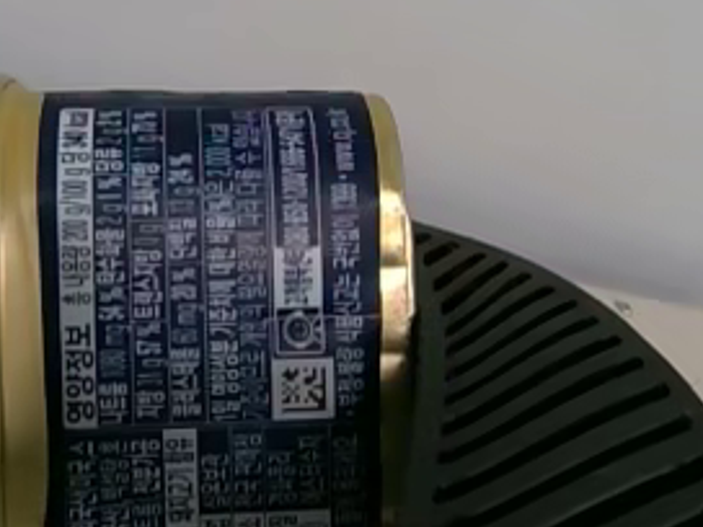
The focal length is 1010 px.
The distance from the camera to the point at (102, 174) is 107 mm.
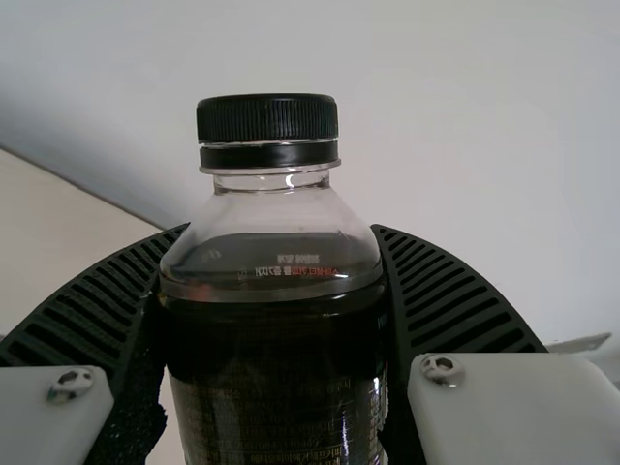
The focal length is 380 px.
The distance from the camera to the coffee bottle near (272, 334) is 81 mm.
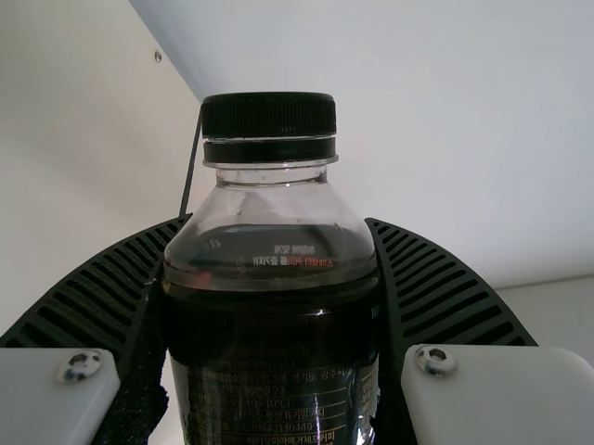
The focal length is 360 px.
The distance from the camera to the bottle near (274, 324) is 82 mm.
